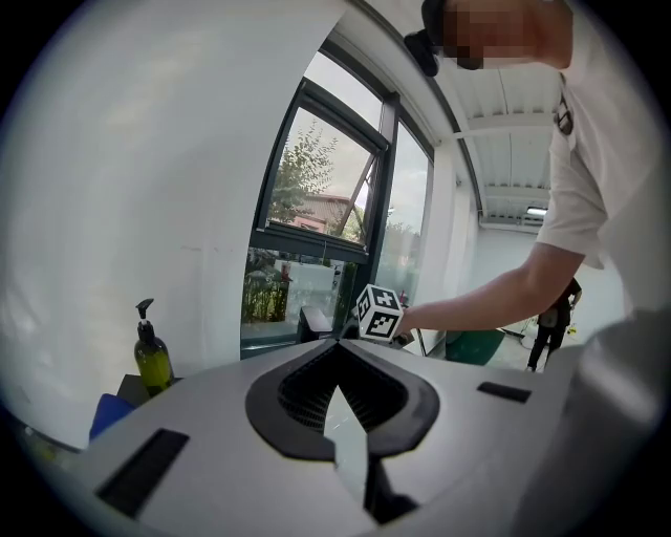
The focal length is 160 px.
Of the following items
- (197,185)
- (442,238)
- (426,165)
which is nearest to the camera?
(197,185)

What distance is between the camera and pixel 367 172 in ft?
3.312

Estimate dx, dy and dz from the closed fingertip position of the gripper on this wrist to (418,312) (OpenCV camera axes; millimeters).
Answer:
(163, 44, 188)

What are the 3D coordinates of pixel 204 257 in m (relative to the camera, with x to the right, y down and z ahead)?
(-0.295, -0.017, 0.296)

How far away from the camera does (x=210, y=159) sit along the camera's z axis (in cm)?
26.0

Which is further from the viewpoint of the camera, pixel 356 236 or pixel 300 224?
pixel 356 236

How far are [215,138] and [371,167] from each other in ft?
3.345

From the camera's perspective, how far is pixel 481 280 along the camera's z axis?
306.4 centimetres

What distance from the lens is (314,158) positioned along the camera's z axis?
76.9 cm

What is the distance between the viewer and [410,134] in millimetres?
1342

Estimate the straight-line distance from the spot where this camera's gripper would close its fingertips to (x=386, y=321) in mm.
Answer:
184

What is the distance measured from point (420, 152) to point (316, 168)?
159.6cm

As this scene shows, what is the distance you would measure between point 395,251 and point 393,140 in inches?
39.54

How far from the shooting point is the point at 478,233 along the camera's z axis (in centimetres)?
316.5

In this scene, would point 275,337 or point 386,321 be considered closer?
point 386,321

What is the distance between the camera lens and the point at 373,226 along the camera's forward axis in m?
1.024

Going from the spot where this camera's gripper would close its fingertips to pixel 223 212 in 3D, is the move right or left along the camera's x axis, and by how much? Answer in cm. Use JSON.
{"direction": "left", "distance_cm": 26.2}

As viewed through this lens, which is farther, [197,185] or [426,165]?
[426,165]

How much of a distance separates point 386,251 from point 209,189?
1387 millimetres

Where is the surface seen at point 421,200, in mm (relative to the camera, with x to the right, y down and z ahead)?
(1044, -782, 1711)

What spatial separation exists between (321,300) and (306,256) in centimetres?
33.4

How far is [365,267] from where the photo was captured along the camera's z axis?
3.461ft

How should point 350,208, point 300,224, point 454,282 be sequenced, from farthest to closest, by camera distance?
point 454,282
point 350,208
point 300,224

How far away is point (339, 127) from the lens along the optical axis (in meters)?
0.798

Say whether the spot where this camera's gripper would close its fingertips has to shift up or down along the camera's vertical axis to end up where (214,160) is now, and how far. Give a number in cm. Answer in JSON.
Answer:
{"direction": "up", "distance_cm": 28.9}

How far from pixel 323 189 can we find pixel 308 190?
9.4 centimetres

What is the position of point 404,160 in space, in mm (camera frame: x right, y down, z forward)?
(684, -1048, 1351)
